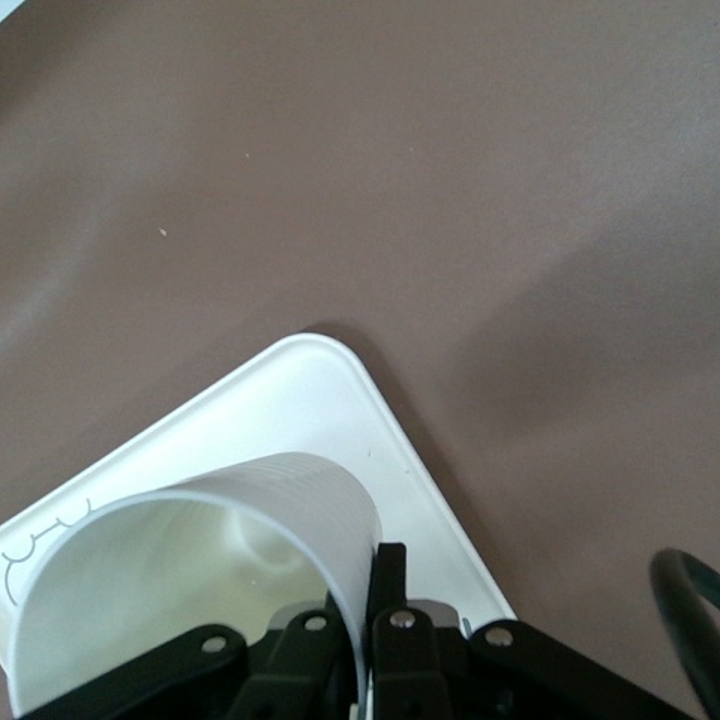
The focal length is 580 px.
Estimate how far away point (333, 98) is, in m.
0.29
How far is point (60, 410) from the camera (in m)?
0.35
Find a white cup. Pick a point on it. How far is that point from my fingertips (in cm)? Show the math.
Where the fingertips would meet: at (371, 573), depth: about 16.4 cm
White cup: at (228, 546), depth: about 19.7 cm
Ahead = object depth - fingertip depth = 19.7 - 16.4 = 3.3 cm
Right of the fingertips: about -5.1 cm
Down from the fingertips: about 0.3 cm
Distance = sqrt(ahead^2 + right^2 + down^2) = sqrt(3.3^2 + (-5.1)^2 + 0.3^2) = 6.1 cm
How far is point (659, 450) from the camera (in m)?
0.28
